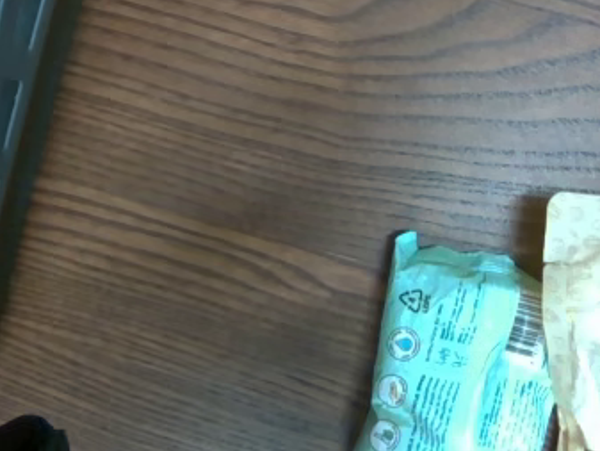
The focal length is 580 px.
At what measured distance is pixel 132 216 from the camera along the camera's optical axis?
0.857ft

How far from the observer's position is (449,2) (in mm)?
237

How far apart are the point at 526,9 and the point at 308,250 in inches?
5.28

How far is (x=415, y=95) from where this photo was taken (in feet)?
0.792

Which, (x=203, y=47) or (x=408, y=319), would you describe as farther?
(x=203, y=47)

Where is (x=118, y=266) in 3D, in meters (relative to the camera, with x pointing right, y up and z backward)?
(-0.080, -0.018, -0.263)

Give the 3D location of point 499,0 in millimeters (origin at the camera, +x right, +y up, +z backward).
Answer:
(82, 92, -235)

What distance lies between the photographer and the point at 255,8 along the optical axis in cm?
24.9

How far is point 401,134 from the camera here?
0.243m

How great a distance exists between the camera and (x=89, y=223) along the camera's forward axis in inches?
10.39

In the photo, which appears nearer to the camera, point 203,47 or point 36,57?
point 36,57

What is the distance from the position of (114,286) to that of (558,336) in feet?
0.615

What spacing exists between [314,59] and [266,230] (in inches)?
2.96

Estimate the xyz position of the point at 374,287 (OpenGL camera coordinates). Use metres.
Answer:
(0.033, -0.027, -0.248)

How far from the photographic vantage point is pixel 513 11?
0.234 meters

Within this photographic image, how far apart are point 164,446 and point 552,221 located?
194 mm

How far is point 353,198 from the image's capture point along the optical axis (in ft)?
0.811

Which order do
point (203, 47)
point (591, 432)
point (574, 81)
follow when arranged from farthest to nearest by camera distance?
1. point (203, 47)
2. point (574, 81)
3. point (591, 432)

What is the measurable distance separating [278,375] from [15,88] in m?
0.153

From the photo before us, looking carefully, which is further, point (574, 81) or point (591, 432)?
point (574, 81)

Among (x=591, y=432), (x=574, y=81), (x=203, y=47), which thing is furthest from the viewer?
(x=203, y=47)

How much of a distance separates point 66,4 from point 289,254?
0.135 metres

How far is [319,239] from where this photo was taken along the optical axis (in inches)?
9.86
